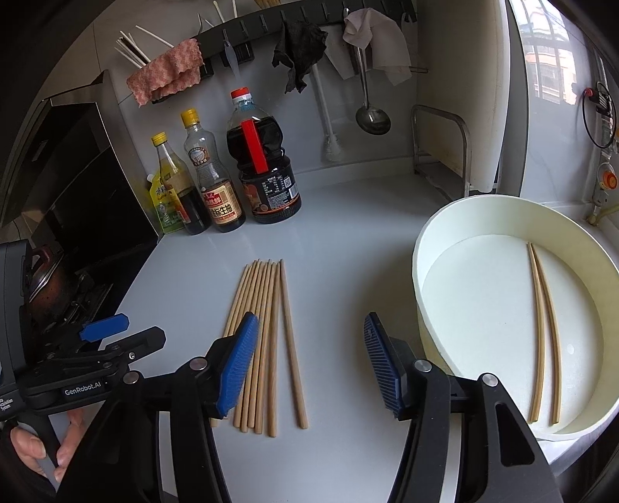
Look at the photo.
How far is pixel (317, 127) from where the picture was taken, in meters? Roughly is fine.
0.45 m

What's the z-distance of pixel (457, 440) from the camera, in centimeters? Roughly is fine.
13 cm

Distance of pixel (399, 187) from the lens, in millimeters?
455 mm

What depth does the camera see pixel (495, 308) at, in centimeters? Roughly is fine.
19 cm

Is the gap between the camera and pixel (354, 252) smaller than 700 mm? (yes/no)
Yes

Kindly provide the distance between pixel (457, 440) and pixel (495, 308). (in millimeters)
135 mm

